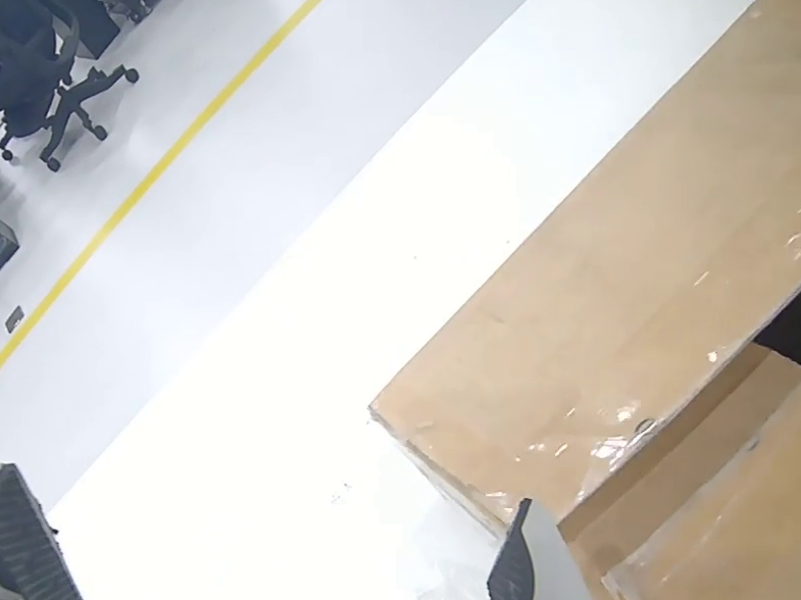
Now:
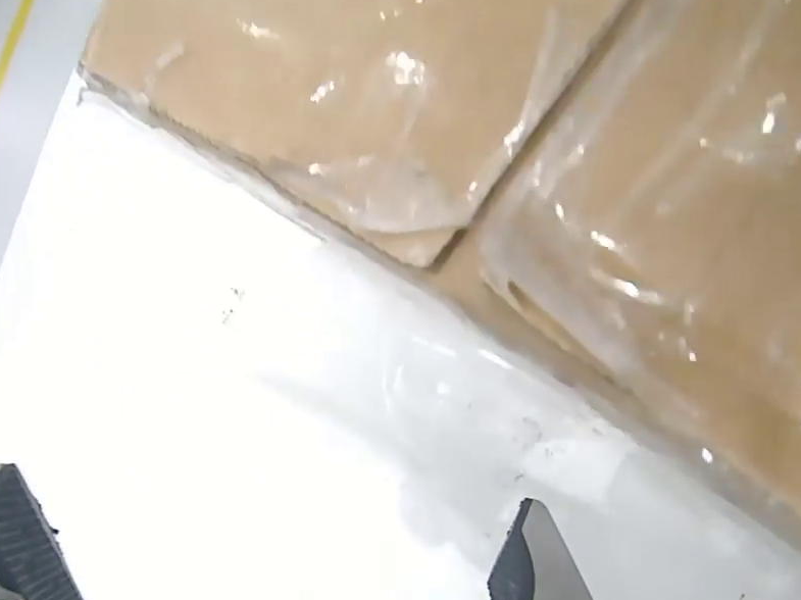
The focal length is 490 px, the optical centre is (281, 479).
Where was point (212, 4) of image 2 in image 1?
[460, 429]
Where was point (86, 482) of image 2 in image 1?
[180, 594]
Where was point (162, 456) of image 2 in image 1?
[258, 588]
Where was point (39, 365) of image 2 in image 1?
[158, 494]
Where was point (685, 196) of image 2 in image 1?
[634, 576]
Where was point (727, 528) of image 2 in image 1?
out of view
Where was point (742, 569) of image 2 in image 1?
out of view
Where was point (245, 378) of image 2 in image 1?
[341, 546]
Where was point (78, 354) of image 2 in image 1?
[198, 495]
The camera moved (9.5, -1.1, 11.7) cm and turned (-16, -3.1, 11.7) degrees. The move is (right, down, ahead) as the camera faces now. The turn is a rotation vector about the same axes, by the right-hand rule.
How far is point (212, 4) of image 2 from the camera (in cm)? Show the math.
Match in image 1: (460, 429)
Lens distortion: too large to triangulate
Depth by eye ≈ 8.7 cm
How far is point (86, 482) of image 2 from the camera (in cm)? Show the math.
Match in image 1: (180, 594)
Lens distortion: small
Corrected for the turn = (180, 594) rotated by (16, 3.1, -11.7) degrees = (221, 470)
Shift in x = 221 − 86 = 135 px
Pixels from centre = 221 − 281 = -60 px
Depth = (focal length × move right − pixels from centre × move ahead) ÷ shift = (490 × 9.5 − (-60) × 11.7) ÷ 135 = (4655 − (-702)) ÷ 135 = 5357 ÷ 135 = 39.7 cm
